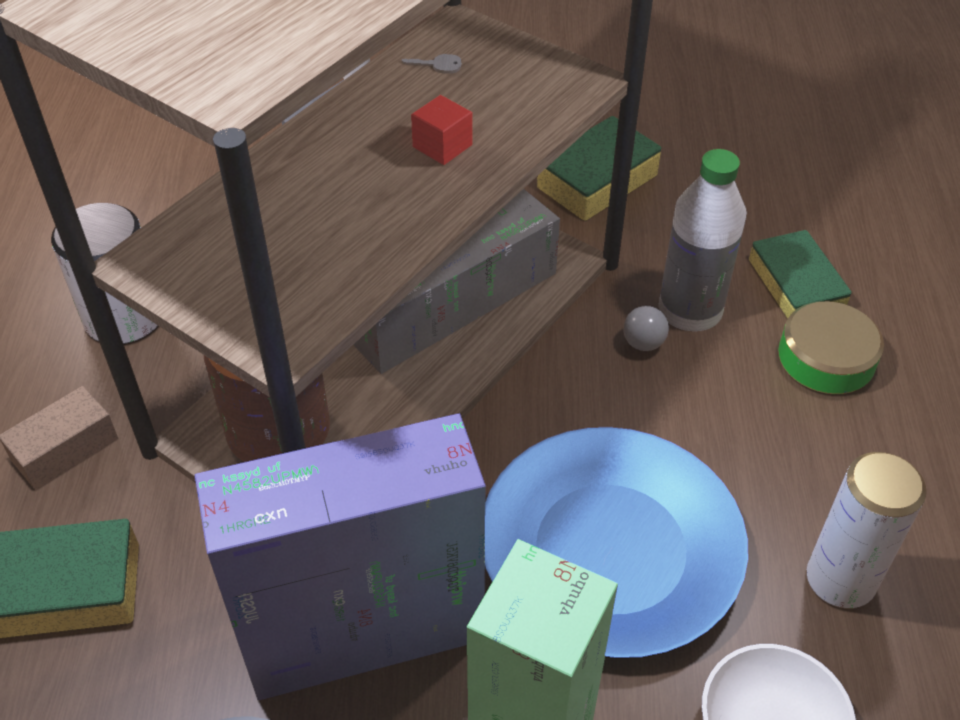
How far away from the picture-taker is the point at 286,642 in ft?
2.508

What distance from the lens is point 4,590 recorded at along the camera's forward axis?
2.730ft

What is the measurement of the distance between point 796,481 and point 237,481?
0.474 meters

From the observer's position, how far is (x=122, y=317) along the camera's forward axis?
1.006 metres

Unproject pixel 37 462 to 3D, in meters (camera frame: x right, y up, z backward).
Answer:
(-0.352, -0.082, -0.914)

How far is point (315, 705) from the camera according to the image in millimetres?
813

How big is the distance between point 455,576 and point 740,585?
0.228 metres

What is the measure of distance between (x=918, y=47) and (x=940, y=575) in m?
0.715

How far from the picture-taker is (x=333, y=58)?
61.0 centimetres

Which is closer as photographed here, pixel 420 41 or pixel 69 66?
pixel 69 66

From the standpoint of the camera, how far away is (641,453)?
936 mm

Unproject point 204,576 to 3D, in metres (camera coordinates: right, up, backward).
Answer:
(-0.211, -0.166, -0.880)

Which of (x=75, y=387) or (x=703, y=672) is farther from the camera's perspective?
(x=75, y=387)

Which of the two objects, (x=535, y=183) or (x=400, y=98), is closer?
(x=400, y=98)

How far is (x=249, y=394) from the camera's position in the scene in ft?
2.794

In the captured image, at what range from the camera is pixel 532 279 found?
1.056m

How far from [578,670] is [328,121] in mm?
482
